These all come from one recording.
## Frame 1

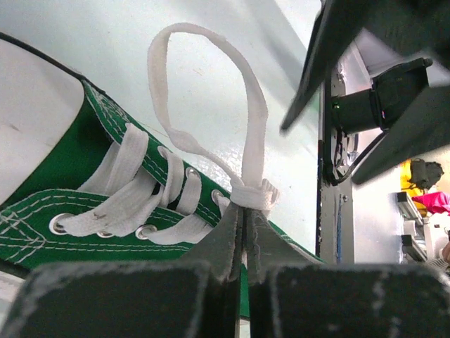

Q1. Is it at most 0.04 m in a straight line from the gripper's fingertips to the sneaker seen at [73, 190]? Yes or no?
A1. no

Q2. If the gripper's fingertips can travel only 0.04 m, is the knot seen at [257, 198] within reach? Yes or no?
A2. yes

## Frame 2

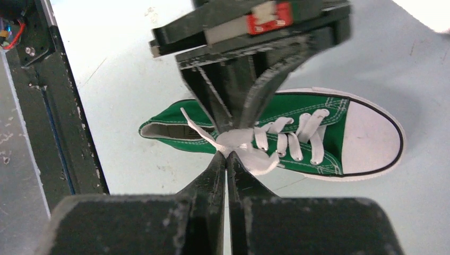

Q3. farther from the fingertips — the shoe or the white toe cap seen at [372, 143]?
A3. the white toe cap

